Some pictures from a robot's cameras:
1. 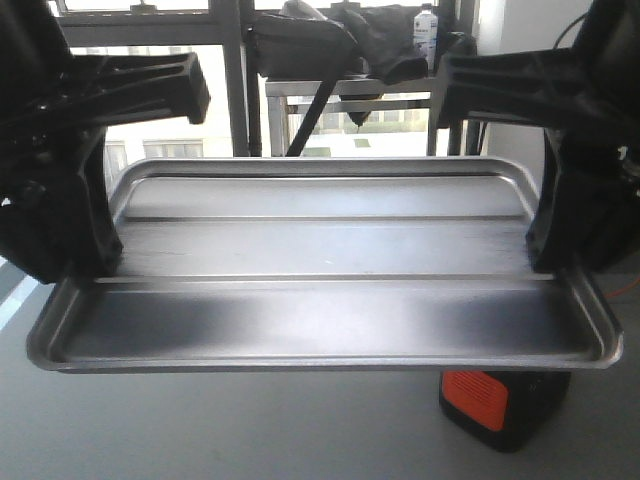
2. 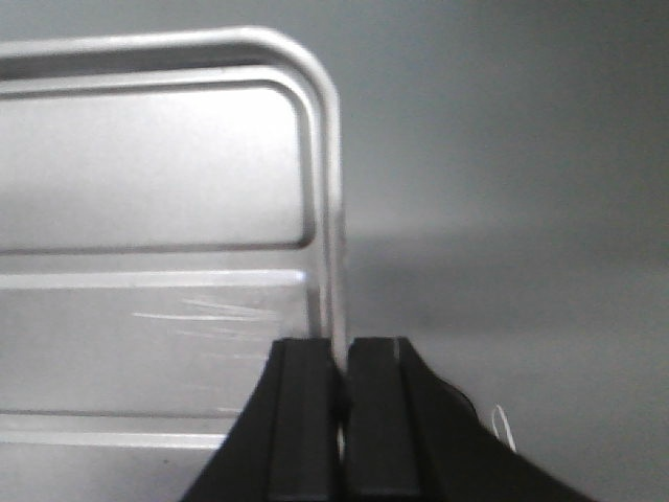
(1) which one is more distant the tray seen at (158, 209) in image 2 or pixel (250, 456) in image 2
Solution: tray seen at (158, 209) in image 2
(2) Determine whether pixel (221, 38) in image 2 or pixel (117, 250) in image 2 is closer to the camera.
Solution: pixel (221, 38) in image 2
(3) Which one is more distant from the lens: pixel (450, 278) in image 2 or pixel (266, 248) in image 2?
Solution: pixel (450, 278) in image 2
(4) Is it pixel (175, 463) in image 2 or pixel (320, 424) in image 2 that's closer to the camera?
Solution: pixel (320, 424) in image 2
